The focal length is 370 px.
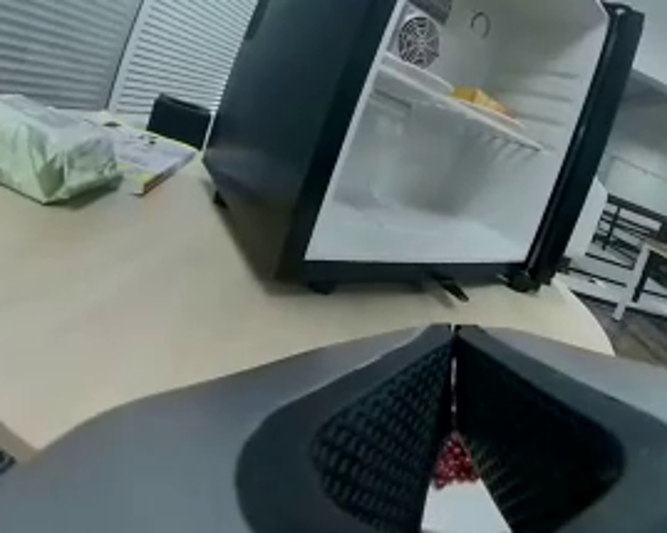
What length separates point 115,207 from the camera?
40.1 centimetres

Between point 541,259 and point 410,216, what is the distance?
8.52 inches

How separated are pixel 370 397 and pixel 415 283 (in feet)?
1.310

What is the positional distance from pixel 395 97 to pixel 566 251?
1.238 feet

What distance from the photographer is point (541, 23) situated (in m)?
0.462

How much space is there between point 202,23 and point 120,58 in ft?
1.045

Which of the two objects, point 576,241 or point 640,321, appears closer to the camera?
point 576,241

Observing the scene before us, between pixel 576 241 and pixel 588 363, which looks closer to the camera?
pixel 588 363

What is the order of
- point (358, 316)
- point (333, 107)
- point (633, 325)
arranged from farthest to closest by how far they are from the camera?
1. point (633, 325)
2. point (358, 316)
3. point (333, 107)

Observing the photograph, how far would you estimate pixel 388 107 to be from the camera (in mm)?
529

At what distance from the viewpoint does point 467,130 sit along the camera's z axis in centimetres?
60.4

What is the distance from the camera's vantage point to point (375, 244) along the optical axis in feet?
1.324

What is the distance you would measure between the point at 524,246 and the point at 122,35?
104.7 cm

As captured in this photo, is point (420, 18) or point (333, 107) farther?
point (420, 18)

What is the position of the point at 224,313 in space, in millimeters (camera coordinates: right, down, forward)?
(-86, 39, 319)

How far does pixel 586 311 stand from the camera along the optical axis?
53.7 centimetres

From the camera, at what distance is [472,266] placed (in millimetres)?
466

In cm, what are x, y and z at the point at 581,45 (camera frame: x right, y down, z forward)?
(36.9, -32.4, 41.3)

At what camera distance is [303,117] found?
304 mm

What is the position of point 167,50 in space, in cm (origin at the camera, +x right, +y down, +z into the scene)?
(-51.9, -57.9, 98.1)

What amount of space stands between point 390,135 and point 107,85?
79.5 centimetres

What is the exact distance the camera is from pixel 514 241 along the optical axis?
1.782 ft

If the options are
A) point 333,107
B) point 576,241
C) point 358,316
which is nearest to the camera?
point 333,107
